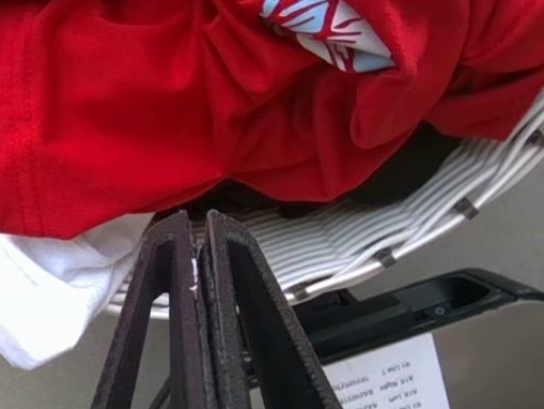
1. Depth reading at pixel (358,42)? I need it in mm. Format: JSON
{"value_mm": 264}
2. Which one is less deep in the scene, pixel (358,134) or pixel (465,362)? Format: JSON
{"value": "pixel (358,134)"}
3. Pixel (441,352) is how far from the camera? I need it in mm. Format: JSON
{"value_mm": 466}
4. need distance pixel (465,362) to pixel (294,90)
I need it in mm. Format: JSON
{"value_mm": 247}
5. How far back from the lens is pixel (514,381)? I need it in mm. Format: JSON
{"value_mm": 482}
